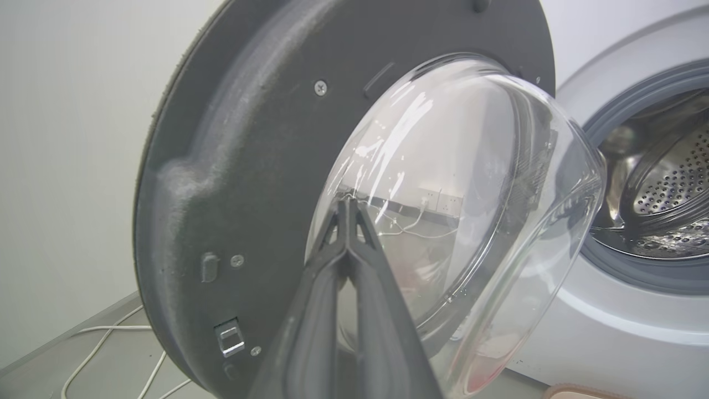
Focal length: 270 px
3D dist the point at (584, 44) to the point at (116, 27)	0.829 meters
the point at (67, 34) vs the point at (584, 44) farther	the point at (67, 34)
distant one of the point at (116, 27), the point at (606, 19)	the point at (116, 27)
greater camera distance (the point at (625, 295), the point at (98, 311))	the point at (98, 311)
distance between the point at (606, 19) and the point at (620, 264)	0.372 meters
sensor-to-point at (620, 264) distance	0.425 meters
